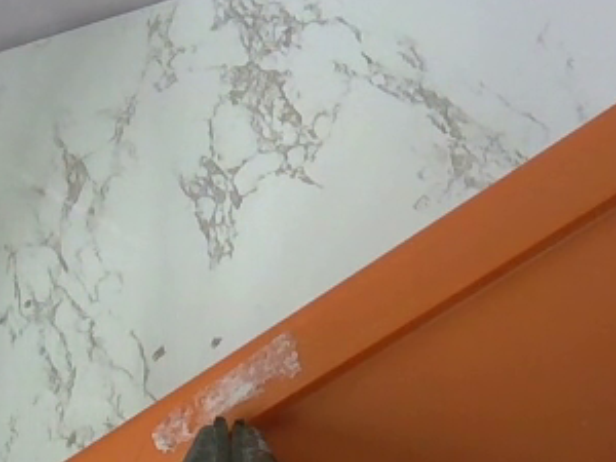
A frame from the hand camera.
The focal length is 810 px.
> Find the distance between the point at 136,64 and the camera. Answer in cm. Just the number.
39.2
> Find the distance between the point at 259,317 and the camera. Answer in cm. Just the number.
32.7
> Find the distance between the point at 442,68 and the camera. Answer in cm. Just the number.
33.2
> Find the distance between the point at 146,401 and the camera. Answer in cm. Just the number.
33.1
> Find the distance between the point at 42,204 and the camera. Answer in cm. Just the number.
38.8
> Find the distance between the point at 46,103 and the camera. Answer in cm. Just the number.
40.7
